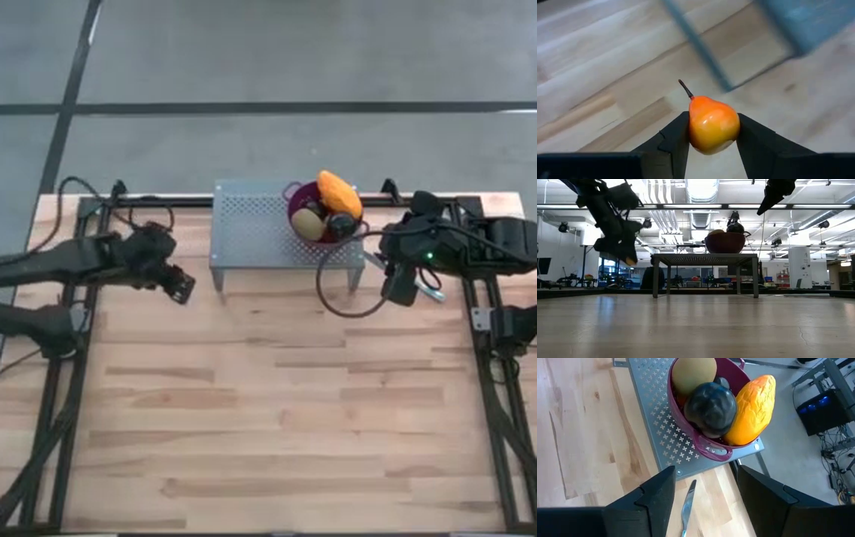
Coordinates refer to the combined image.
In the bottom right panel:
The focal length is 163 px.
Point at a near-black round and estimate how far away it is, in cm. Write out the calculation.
Pixel: (710, 405)
Edges: (689, 397), (733, 419)
Apparent span = sqrt((733 - 689)^2 + (419 - 397)^2) = 49 px
Physical span: about 5.0 cm
Distance from the camera = focal length * physical span / apparent span = 163 * 5.0 / 49 = 16.6 cm
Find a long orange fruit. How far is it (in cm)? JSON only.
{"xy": [751, 409], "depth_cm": 18.9}
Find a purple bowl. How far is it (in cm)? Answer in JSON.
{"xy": [696, 437], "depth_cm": 17.2}
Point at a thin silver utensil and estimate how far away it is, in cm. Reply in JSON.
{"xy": [688, 506], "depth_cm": 35.8}
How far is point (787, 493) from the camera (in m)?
0.067
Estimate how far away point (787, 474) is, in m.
1.843
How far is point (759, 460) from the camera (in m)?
1.712
